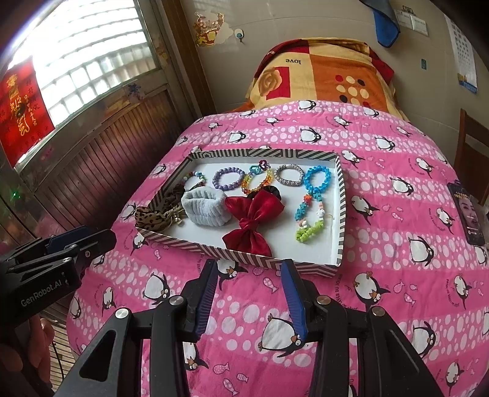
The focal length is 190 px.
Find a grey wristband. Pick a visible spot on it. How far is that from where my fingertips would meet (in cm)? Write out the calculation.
Where the fingertips would meet: at (247, 268), depth ≈ 12.9 cm
Grey wristband: at (208, 206), depth ≈ 27.4 cm
Forward = object depth − fingertip depth = 27.4 − 12.9 = 14.5 cm
Right of the fingertips ≈ -5.7 cm
Down from the fingertips ≈ -5.1 cm
Total distance = √(forward² + right² + down²) = √(14.5² + (-5.7)² + (-5.1)²) = 16.4 cm
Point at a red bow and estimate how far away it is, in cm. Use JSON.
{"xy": [252, 221], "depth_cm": 26.0}
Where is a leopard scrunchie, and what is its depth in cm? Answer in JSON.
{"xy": [153, 218], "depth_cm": 29.7}
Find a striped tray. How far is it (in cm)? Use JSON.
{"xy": [244, 260], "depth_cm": 23.0}
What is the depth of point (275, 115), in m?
0.489
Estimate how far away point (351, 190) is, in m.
0.290
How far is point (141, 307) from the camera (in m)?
0.231
